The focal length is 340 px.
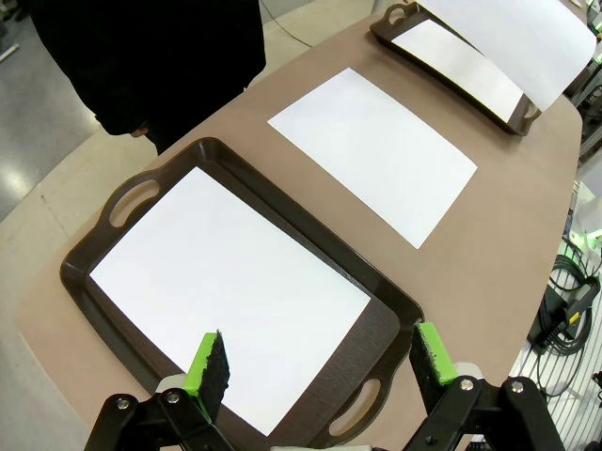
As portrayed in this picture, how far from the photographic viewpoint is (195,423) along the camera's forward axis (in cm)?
8.5

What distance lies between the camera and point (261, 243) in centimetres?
42.7

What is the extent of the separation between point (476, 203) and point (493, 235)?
5.9 cm

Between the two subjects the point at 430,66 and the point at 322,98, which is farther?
the point at 430,66

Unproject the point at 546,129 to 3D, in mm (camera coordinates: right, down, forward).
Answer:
(573, -236, 622)

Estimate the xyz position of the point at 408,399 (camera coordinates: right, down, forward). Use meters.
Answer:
(0.135, 0.212, 0.376)

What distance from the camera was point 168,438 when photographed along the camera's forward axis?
3.50 inches

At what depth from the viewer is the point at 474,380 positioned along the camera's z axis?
91 mm

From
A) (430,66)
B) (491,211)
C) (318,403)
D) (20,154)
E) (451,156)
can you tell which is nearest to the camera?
(318,403)

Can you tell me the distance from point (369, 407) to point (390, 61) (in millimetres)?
614

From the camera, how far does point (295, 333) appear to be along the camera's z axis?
389 mm

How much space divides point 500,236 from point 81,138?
1768 mm

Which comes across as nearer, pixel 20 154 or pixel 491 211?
pixel 491 211

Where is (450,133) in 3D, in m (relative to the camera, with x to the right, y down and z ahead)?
(0.267, -0.173, 0.554)

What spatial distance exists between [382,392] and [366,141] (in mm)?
366

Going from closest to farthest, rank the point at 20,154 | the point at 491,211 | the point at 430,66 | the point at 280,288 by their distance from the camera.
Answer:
the point at 280,288
the point at 491,211
the point at 430,66
the point at 20,154

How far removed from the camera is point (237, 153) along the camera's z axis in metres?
0.448

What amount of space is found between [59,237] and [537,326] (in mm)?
1708

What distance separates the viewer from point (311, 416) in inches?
13.84

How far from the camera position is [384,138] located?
0.527m

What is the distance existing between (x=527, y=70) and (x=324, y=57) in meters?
0.368

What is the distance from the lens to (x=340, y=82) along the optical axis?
567 mm

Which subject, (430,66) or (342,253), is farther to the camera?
(430,66)
